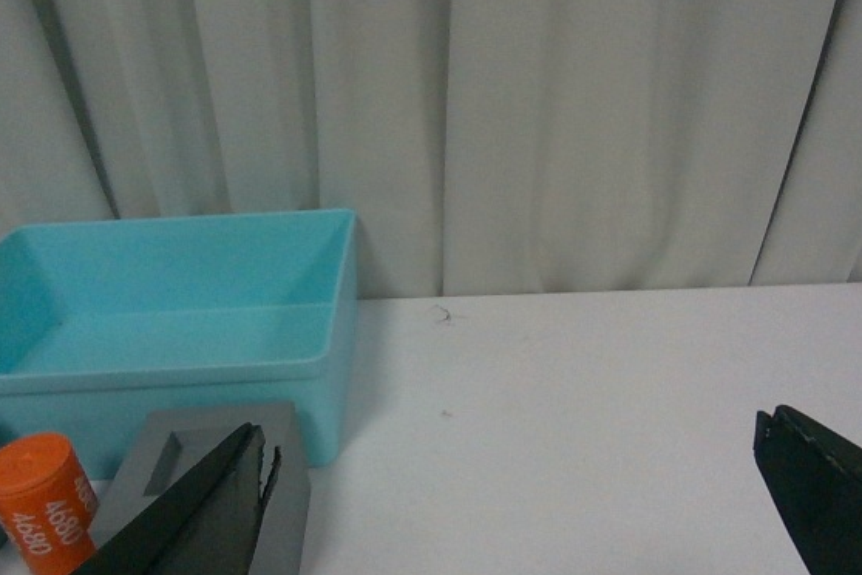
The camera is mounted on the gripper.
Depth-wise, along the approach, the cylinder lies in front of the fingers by 15.5 cm.
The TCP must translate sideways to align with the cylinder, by 22.6 cm to the left.
